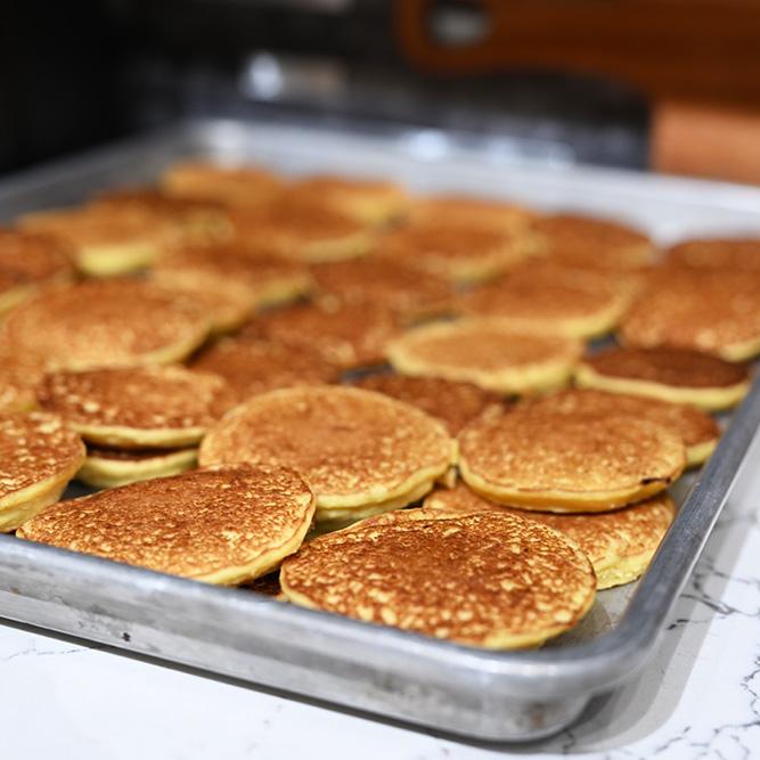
**From this vantage point, how far off is the pancake seen at <447, 578>? Reply in plain English.**
It's roughly 54.4 cm from the lens.

**Along its longest axis, how long is the pancake seen at <447, 578>? Reply in plain English.**
Around 8.8 cm, longest side.

